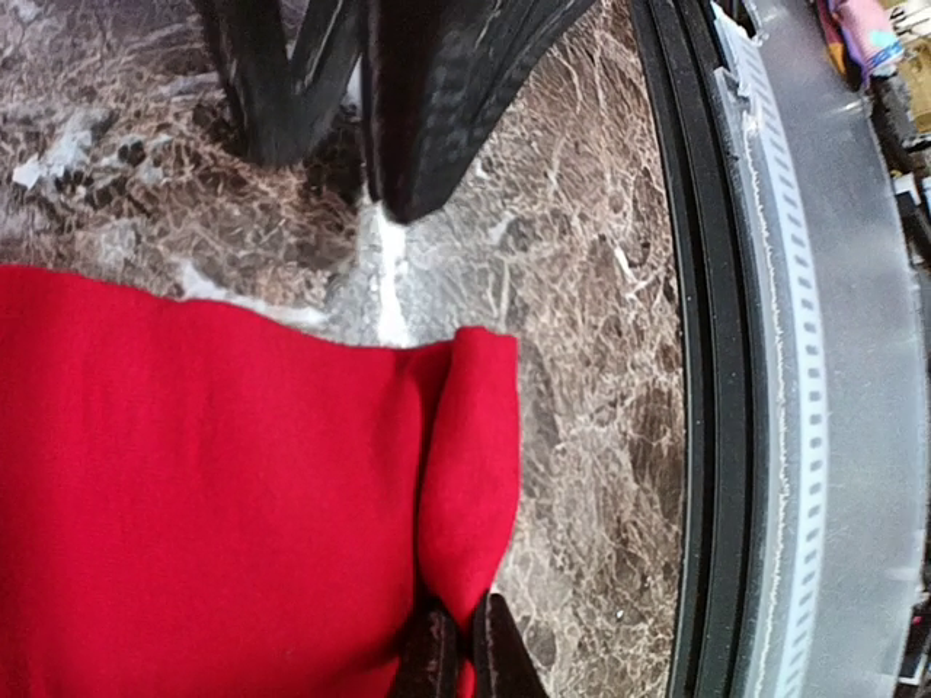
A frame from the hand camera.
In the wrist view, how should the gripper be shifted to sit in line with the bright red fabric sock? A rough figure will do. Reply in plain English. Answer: Slide 4 cm left and 3 cm up.
